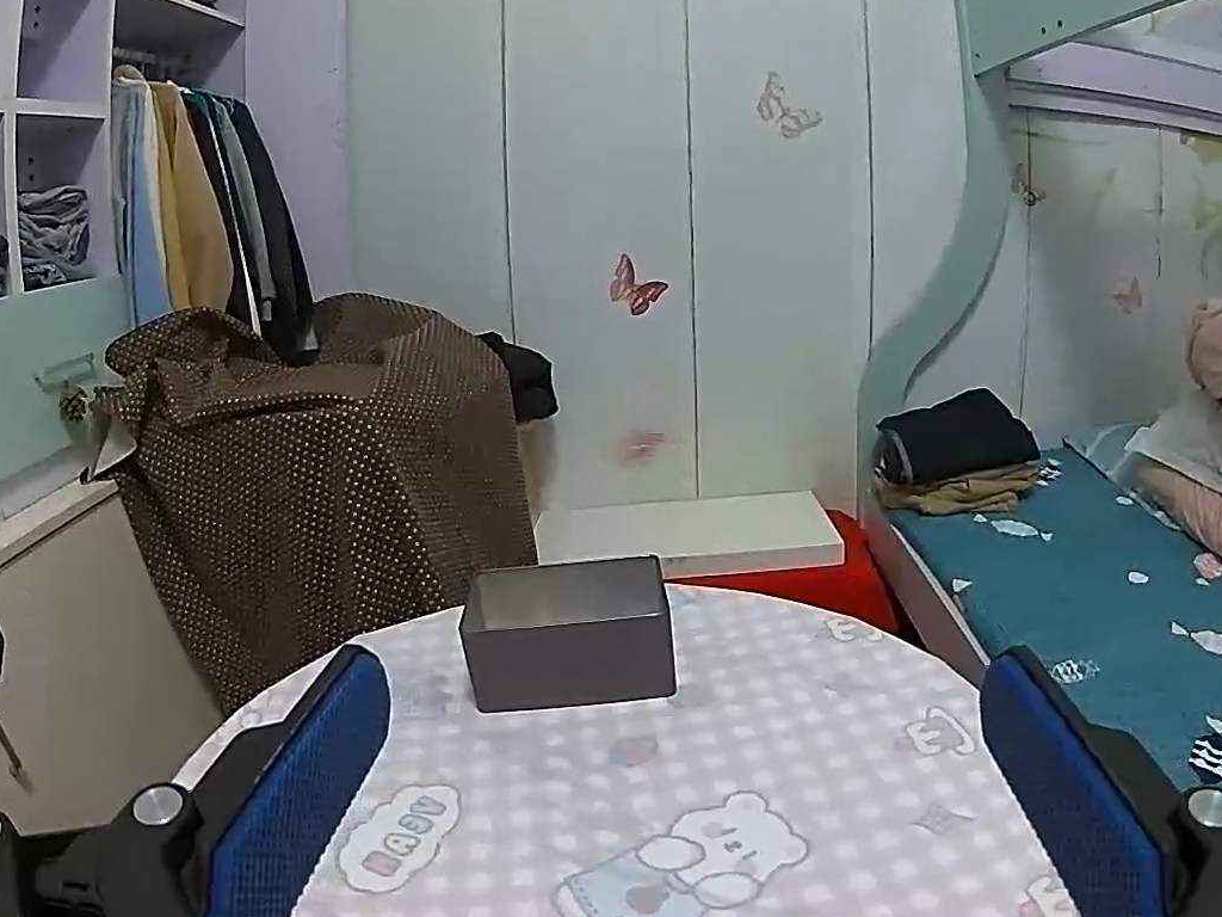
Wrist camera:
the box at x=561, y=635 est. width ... 5.5 inches.
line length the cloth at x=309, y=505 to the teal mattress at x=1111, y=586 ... 48.6 inches.
